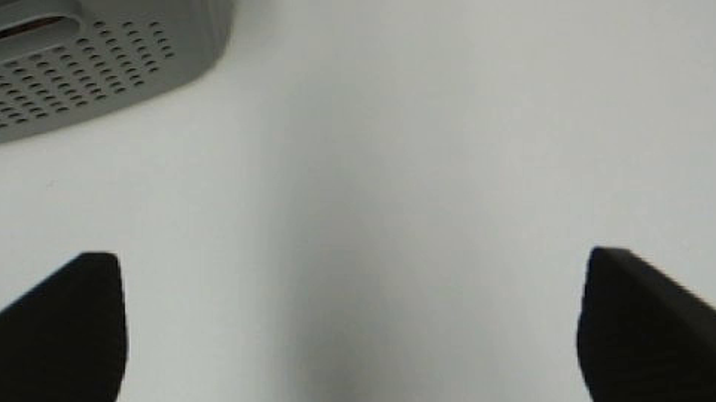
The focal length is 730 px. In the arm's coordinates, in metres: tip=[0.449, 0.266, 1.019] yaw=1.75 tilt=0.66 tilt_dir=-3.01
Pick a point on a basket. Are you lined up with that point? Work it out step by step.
Basket: pixel (58, 69)
Where the gripper would land if lowered straight down: (316, 323)
Offset right in the picture ≈ -0.128 m
Offset up in the picture ≈ 0.115 m
Picture right, in the arm's axes = (cos(yaw), sin(yaw)) = (cos(1.75), sin(1.75)) = (-0.178, 0.984)
Picture up, in the arm's axes = (-sin(yaw), cos(yaw)) = (-0.984, -0.178)
Move = offset right · picture right + offset up · picture up = -0.128 · (-0.178, 0.984) + 0.115 · (-0.984, -0.178) = (-0.090, -0.146) m
Goal = tip + move = (0.449, 0.266) + (-0.090, -0.146) = (0.359, 0.120) m
Length of the move = √((-0.090)² + (-0.146)²) = 0.172 m
Lined up (within 0.02 m)? 0.172 ≥ 0.02, so no
